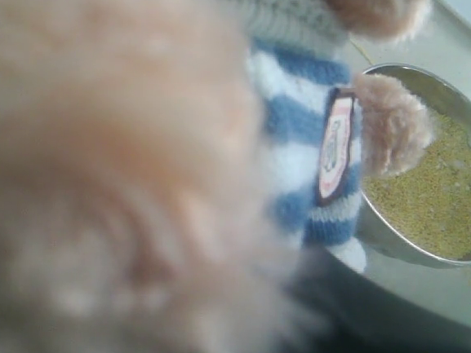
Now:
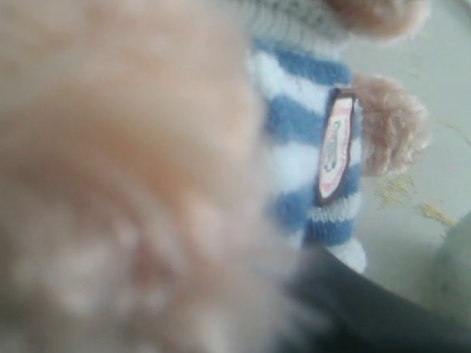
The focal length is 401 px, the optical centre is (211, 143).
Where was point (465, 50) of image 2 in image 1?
out of view
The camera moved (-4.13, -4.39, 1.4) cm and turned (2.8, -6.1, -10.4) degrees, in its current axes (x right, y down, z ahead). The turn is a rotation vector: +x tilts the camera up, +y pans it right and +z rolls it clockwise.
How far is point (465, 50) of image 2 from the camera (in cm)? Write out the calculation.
In image 1: out of view, so can't triangulate
Estimated depth ≈ 41.2 cm
